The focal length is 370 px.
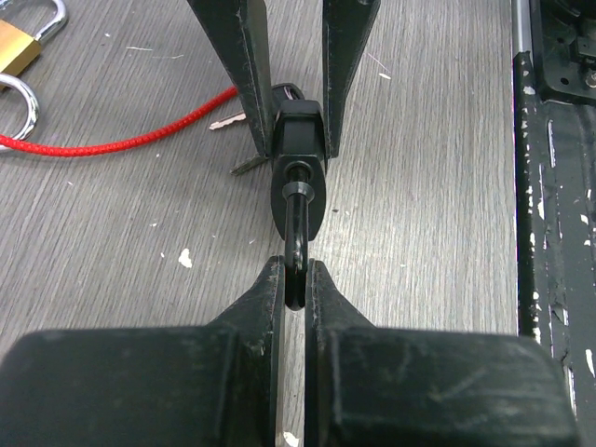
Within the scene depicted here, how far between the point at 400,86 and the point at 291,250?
18.1 centimetres

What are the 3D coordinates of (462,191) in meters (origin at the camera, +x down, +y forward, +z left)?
(-0.022, 0.233, -0.105)

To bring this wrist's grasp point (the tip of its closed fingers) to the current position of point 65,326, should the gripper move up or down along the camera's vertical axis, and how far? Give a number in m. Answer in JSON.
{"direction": "down", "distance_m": 0.035}

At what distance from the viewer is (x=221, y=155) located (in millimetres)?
225

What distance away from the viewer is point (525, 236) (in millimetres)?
227

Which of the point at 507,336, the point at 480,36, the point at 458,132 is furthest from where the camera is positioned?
the point at 480,36

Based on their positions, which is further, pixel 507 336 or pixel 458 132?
pixel 458 132

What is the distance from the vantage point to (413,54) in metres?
0.269

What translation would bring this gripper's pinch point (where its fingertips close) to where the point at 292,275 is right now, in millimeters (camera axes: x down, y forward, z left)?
(1, -20, 0)

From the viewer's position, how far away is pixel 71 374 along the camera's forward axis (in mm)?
32

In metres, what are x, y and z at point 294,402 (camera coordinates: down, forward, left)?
(0.089, 0.181, 0.002)

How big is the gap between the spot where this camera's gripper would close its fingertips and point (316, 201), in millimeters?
33

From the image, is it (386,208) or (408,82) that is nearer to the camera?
(386,208)

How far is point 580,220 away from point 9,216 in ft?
1.127

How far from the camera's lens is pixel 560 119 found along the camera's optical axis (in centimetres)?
26.0

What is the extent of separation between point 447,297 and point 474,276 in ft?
0.074

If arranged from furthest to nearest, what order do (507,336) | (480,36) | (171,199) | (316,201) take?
(480,36) → (171,199) → (316,201) → (507,336)

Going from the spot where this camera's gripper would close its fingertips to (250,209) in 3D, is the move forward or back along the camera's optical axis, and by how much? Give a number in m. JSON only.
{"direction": "forward", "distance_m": 0.065}

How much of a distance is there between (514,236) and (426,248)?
0.059 metres

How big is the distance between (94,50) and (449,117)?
246 mm

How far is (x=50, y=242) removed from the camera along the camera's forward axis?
19.7cm

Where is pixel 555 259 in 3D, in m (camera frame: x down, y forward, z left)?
(0.021, 0.222, -0.158)

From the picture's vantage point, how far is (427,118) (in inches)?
9.84

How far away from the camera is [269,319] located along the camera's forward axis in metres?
0.085

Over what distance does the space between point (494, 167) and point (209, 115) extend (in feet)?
0.628

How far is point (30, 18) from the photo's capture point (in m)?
0.248

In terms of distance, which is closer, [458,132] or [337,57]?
[337,57]
